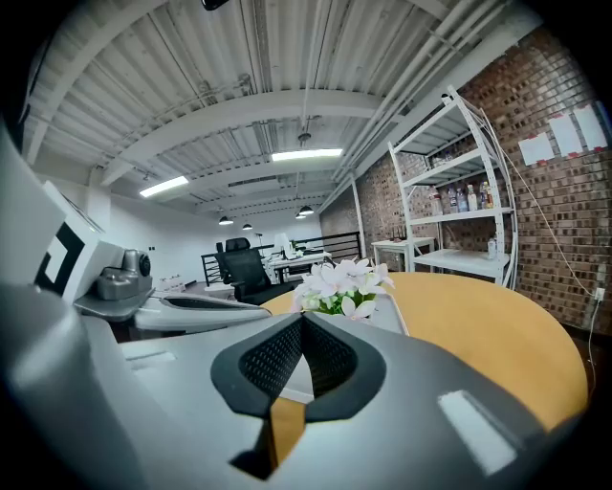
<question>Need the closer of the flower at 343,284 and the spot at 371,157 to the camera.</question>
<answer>the flower at 343,284</answer>
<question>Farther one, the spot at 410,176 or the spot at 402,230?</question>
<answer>the spot at 402,230</answer>
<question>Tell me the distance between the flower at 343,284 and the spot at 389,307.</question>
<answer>0.27 m</answer>
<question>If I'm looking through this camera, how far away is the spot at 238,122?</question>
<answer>1.45 m</answer>
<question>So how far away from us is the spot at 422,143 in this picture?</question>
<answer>1.13 m</answer>
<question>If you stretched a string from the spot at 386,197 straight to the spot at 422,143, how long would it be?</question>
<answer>1.44 m</answer>
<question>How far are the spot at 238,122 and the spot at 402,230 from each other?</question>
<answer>3.00 m</answer>
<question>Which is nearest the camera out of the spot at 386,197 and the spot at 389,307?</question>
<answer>the spot at 389,307</answer>
